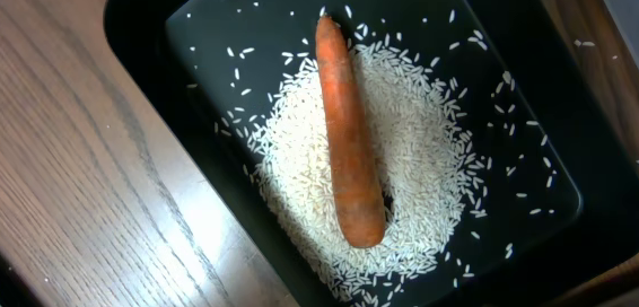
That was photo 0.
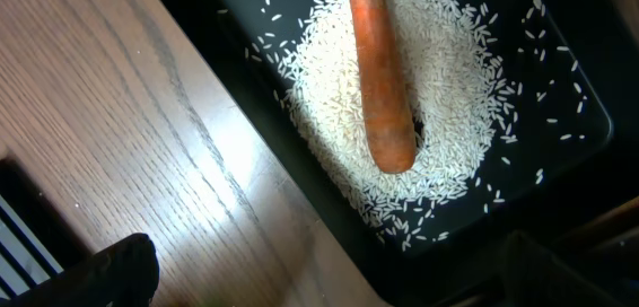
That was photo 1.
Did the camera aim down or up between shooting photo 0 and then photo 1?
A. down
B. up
A.
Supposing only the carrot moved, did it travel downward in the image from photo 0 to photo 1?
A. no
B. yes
A.
